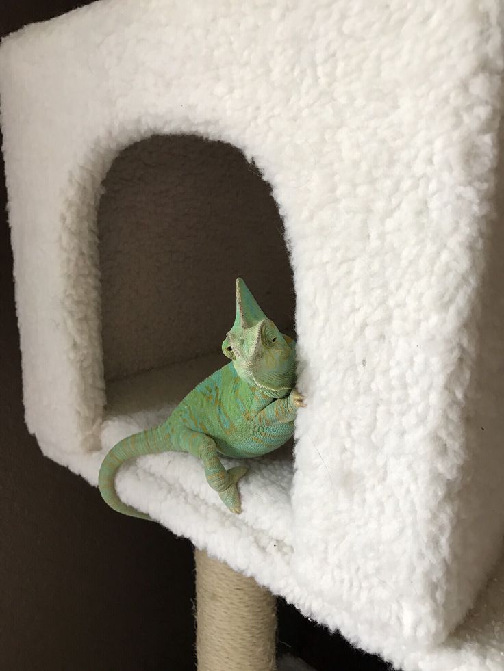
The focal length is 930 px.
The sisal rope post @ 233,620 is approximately 0.071 meters in width.
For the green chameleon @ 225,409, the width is 0.070 meters.
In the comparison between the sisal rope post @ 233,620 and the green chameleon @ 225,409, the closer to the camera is the green chameleon.
